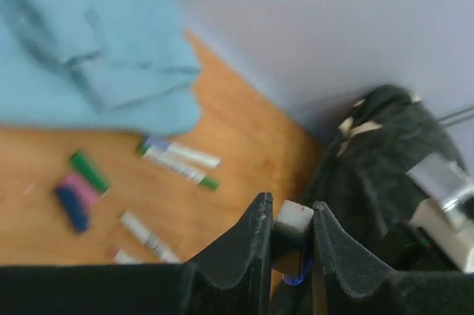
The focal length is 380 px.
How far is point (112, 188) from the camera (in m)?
0.348
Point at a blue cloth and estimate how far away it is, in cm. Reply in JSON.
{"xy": [84, 47], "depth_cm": 31.6}
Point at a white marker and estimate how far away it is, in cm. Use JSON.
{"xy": [130, 221], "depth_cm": 34.5}
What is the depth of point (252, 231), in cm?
10.5
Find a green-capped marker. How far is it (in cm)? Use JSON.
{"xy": [82, 164], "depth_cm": 31.7}
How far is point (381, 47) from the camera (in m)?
0.699
